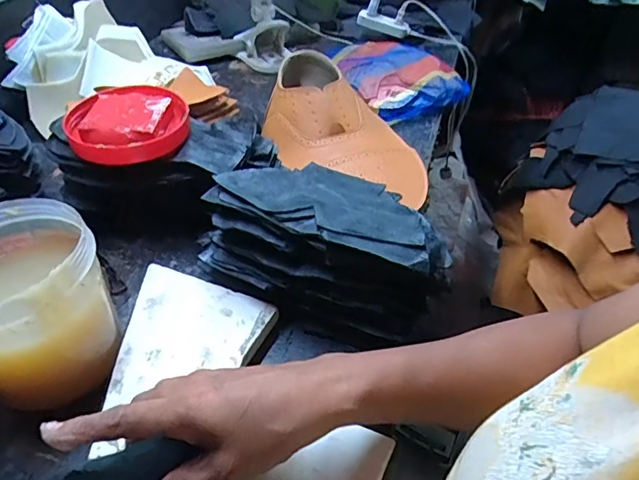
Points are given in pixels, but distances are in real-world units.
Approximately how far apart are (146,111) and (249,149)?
4.51 inches

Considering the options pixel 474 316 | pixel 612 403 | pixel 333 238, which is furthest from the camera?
pixel 474 316

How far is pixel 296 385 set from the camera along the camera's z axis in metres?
0.29

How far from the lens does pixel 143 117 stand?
506 millimetres

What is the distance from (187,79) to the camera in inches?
32.05

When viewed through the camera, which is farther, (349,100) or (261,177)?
(349,100)

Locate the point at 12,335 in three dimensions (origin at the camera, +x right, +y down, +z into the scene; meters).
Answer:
(-0.206, 0.064, 0.336)

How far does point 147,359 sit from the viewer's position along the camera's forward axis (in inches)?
16.23

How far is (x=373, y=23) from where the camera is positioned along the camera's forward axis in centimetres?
97.0

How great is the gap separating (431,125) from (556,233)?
0.36 meters

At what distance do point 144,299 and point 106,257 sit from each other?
0.10m

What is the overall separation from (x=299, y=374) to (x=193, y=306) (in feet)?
0.62

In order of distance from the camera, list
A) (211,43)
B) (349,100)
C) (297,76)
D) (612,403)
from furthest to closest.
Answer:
1. (211,43)
2. (297,76)
3. (349,100)
4. (612,403)

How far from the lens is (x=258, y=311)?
44.8 cm

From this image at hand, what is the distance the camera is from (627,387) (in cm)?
19.2

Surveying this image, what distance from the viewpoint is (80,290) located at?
36.4 centimetres

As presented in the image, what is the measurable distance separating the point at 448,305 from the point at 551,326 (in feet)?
3.12

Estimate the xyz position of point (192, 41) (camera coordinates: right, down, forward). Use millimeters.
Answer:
(-252, -393, 990)

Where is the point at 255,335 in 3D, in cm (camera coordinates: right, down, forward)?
(-5.4, 8.2, 42.8)

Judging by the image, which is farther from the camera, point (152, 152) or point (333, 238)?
point (152, 152)

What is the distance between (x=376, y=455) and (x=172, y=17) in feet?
3.36

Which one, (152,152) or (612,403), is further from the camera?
(152,152)

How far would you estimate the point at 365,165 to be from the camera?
62.8 cm
